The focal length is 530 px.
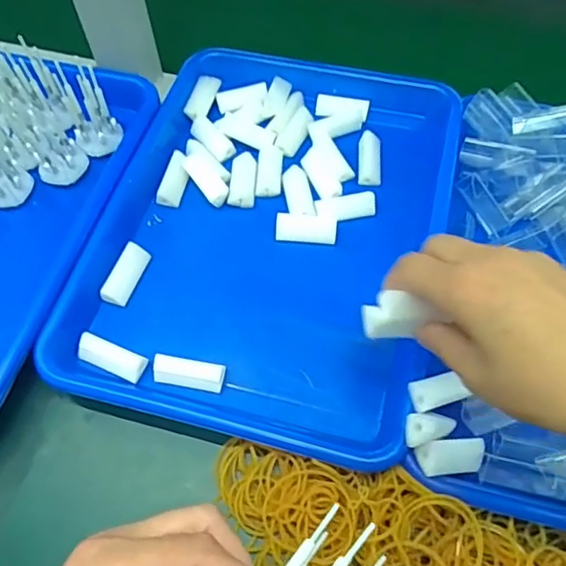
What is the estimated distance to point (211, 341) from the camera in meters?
0.385

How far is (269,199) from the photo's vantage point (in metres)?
0.427

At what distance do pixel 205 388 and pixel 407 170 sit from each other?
0.247m

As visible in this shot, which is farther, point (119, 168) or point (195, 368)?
point (119, 168)

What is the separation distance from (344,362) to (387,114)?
0.237m

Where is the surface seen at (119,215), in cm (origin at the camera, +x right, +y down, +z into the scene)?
(-12.3, -5.1, 40.2)

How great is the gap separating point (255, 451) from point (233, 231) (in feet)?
0.565

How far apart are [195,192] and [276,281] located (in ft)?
0.341

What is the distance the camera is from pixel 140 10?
1.488 ft

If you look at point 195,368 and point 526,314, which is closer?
point 526,314

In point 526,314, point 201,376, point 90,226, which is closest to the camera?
point 526,314

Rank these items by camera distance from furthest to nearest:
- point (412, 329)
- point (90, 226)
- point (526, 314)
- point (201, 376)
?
point (90, 226)
point (201, 376)
point (412, 329)
point (526, 314)

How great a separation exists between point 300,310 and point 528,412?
0.199m

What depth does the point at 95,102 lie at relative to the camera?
42.7 centimetres

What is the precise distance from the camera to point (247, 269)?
40.8 cm

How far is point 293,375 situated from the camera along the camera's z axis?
1.188 ft

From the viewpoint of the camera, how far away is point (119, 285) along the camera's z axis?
38.3 cm

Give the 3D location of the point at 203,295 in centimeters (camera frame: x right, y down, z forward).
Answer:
(-6.0, 0.9, 40.0)

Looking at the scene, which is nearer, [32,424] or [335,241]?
[32,424]

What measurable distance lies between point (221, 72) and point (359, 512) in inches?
14.95

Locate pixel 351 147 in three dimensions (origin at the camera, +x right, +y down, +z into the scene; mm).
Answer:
(58, -116, 453)

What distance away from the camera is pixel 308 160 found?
442mm

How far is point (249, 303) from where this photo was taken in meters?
0.397
